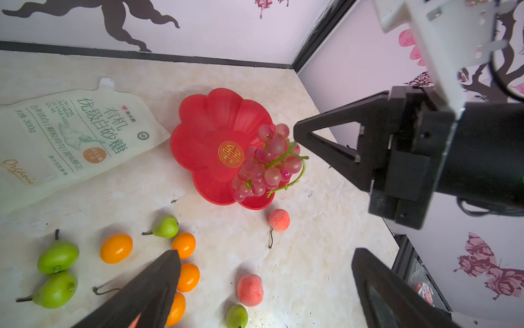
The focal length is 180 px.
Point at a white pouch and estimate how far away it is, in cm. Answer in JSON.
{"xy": [70, 134], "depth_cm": 26.5}
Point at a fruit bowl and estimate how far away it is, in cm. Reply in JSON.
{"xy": [213, 134], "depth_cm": 40.2}
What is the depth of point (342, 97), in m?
0.692
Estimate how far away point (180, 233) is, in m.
0.293
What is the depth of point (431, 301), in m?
0.501
